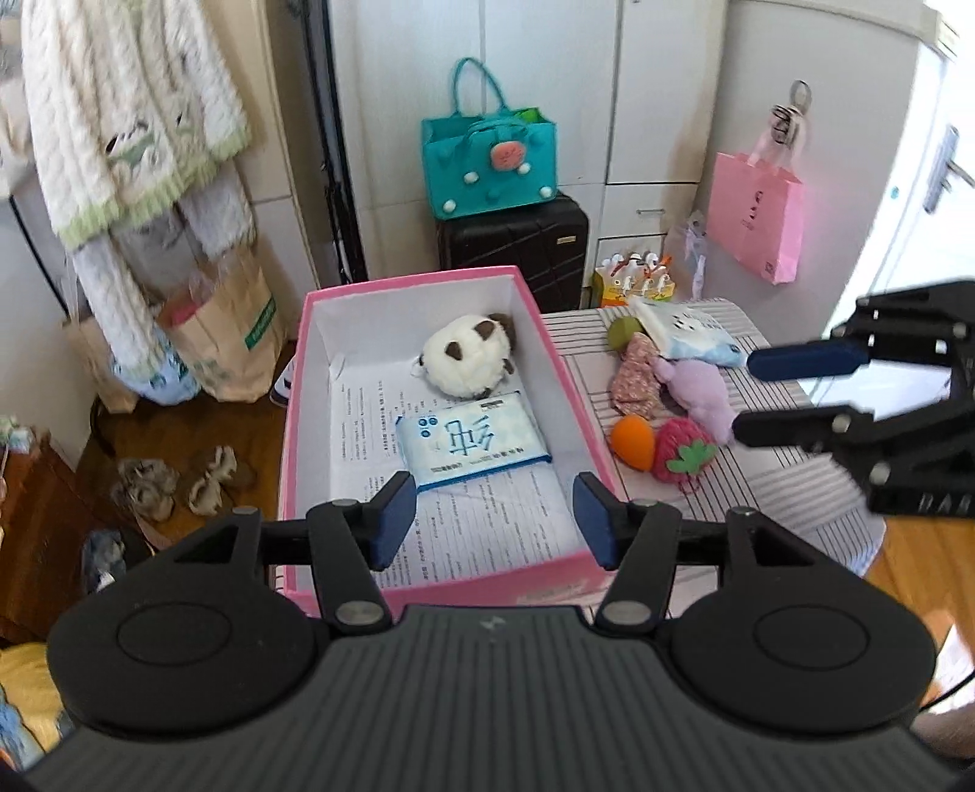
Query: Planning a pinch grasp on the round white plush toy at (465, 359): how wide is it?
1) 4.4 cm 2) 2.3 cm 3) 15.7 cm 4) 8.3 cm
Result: 4
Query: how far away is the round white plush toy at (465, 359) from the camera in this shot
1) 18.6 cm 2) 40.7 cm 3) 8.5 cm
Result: 2
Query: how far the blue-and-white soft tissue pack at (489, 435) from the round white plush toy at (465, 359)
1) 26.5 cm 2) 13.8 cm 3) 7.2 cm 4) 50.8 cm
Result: 3
